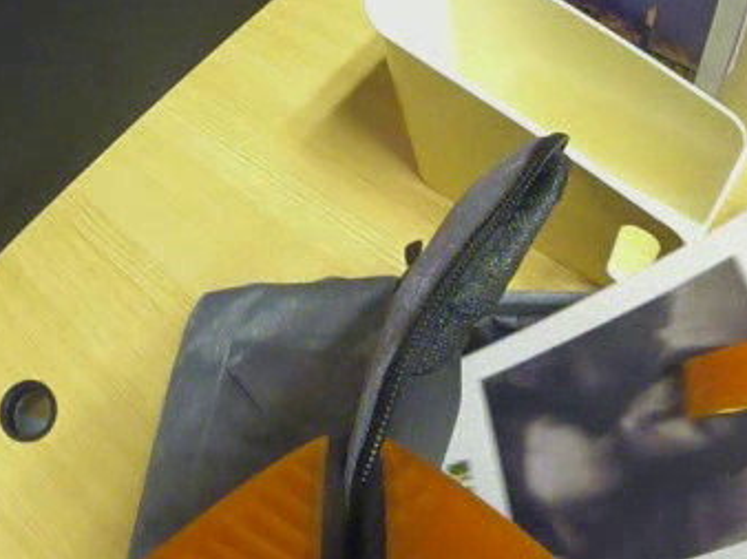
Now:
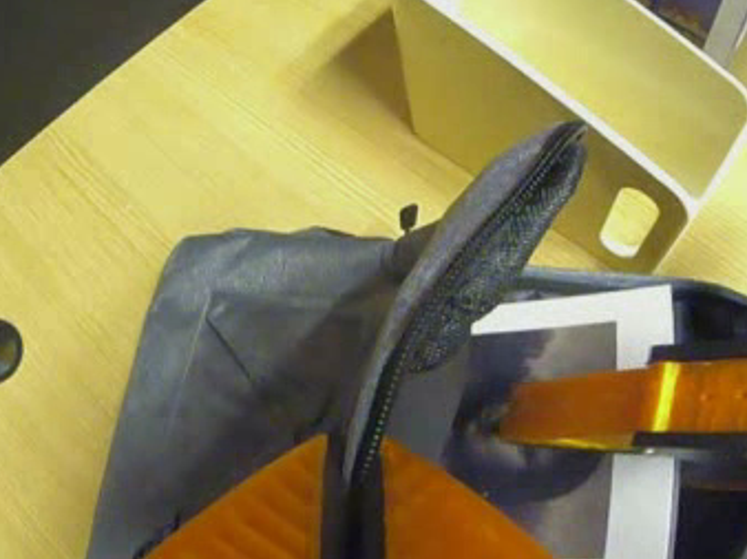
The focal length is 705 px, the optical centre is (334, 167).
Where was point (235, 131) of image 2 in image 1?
[246, 185]
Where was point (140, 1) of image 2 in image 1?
[143, 60]
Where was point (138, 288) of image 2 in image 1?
[162, 343]
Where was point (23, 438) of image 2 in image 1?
[60, 489]
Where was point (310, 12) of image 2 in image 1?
[311, 61]
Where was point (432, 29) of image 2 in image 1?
[426, 83]
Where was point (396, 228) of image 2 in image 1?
[401, 265]
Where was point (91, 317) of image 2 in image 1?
[119, 372]
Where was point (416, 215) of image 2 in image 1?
[419, 248]
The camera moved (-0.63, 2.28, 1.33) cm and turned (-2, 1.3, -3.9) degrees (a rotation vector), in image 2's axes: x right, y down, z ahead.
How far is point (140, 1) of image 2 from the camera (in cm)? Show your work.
Match in image 1: (143, 60)
Lens distortion: too large to triangulate
Depth ≈ 55.2 cm
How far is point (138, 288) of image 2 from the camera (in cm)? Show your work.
Match in image 1: (162, 343)
Lens distortion: too large to triangulate
Depth ≈ 48.8 cm
